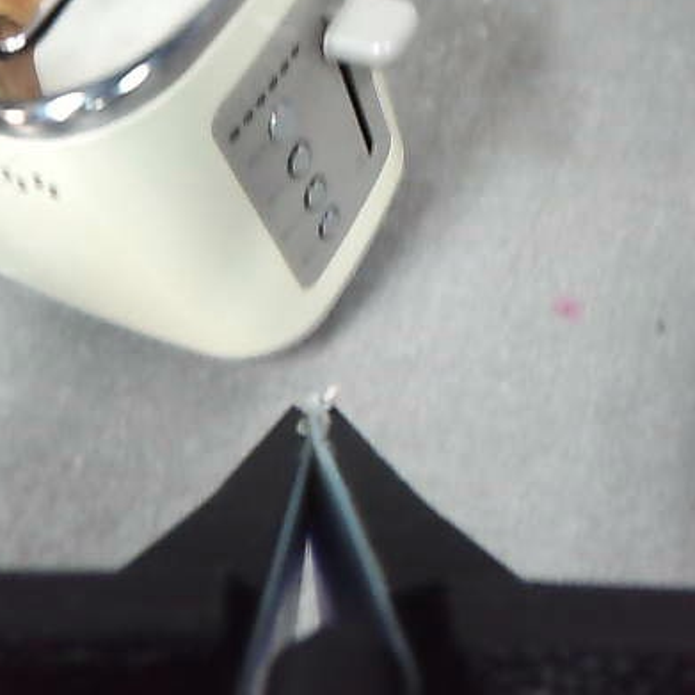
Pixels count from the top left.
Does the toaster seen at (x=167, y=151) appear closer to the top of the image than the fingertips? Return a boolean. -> True.
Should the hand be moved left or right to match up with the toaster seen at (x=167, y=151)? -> Relative to the end effector, the toaster seen at (x=167, y=151) falls on the left.
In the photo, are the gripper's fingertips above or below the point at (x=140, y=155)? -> In the photo, the gripper's fingertips are below the point at (x=140, y=155).
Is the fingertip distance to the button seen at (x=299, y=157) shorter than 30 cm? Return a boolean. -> true
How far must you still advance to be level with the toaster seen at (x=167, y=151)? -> Along the gripper's pointing direction, the toaster seen at (x=167, y=151) lies ahead of the fingertips by 0.123 m.
